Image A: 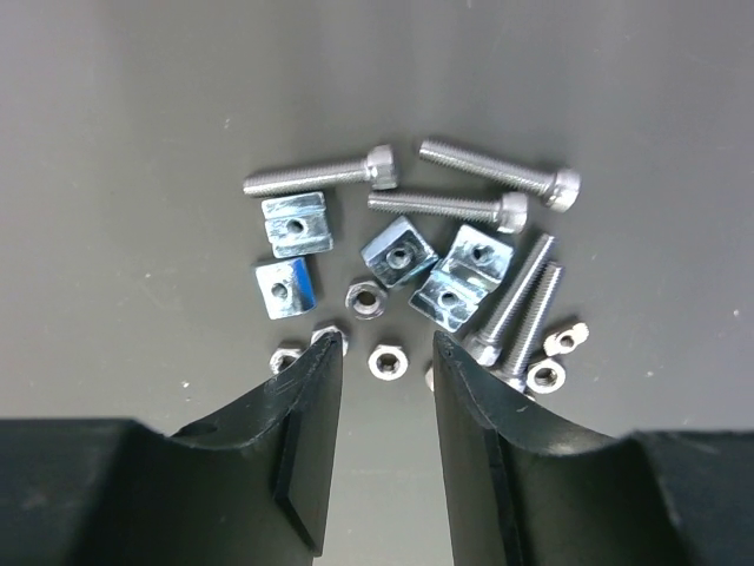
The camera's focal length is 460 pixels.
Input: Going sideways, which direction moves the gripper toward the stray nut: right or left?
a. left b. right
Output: b. right
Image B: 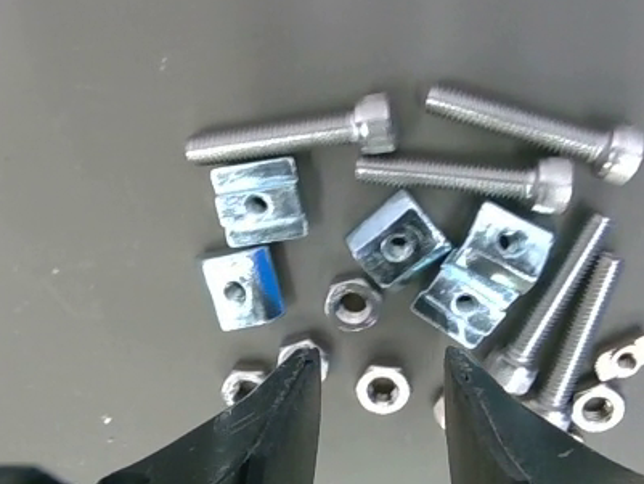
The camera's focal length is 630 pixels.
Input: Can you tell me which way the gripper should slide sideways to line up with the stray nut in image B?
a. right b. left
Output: a. right
